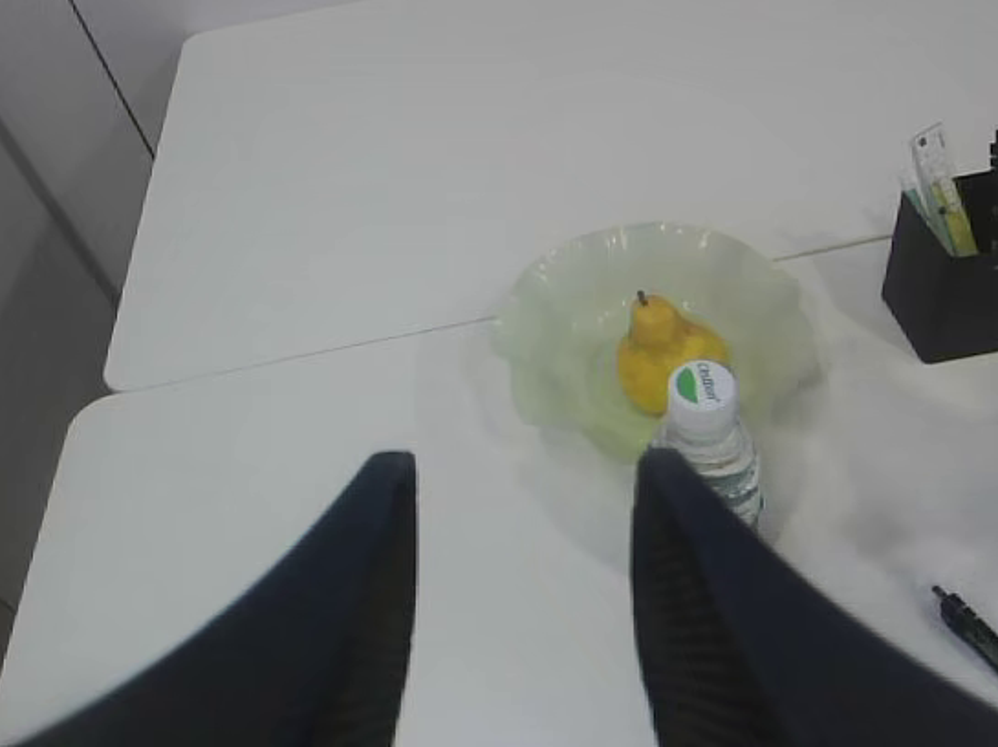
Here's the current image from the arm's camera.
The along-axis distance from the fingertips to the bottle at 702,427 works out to 26.5 cm.
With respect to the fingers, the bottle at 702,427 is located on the right.
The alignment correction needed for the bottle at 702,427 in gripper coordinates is 8.7 cm to the right and 14.2 cm down.
